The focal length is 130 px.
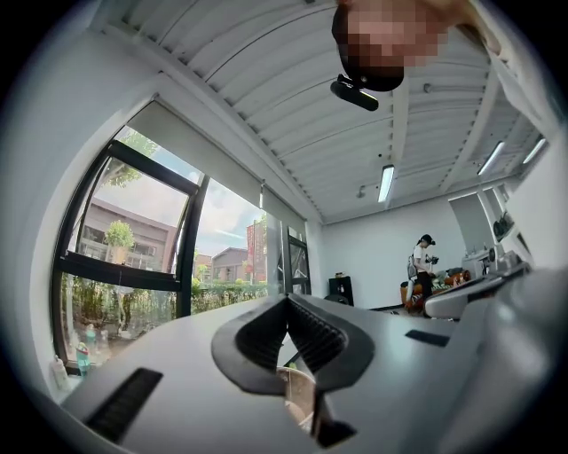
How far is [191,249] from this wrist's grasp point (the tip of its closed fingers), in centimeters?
110.9

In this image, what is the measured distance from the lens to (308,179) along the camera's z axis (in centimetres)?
247.2

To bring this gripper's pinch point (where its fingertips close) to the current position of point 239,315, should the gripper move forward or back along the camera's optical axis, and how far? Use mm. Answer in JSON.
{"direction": "back", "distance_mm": 41}

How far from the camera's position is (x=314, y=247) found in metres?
3.093

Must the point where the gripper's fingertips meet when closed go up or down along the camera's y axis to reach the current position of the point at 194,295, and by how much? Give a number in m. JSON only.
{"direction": "down", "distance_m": 0.512}

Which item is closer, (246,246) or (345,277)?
(246,246)

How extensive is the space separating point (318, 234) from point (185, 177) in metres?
3.066

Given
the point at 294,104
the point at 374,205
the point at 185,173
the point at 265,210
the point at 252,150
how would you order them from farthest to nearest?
the point at 374,205
the point at 265,210
the point at 252,150
the point at 294,104
the point at 185,173

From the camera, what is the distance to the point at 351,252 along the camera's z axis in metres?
3.425

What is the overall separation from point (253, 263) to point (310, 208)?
1.980 metres

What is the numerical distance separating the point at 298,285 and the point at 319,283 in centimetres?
51.8

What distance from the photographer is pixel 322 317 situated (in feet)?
0.215

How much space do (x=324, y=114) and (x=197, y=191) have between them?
1694mm

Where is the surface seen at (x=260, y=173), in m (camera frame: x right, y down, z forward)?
(-0.345, -0.811, 1.872)

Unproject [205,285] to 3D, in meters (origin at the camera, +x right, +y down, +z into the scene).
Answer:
(-0.698, 0.507, 1.040)

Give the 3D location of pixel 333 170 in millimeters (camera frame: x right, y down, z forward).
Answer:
(892, -1045, 2231)

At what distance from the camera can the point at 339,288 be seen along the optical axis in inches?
115.94

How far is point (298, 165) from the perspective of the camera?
2137 mm

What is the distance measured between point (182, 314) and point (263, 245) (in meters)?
1.335

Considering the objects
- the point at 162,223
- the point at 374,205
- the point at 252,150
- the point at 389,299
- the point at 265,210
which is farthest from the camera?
the point at 374,205

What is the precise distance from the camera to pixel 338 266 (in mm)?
3438

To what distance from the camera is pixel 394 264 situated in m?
2.808

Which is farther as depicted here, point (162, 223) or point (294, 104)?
point (294, 104)

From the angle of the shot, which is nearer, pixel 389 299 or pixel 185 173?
pixel 185 173

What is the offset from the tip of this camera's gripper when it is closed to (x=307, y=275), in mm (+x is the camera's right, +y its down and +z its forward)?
(525, 1014, 2795)

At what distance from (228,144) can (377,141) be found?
2.117m

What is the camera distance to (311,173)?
90.92 inches
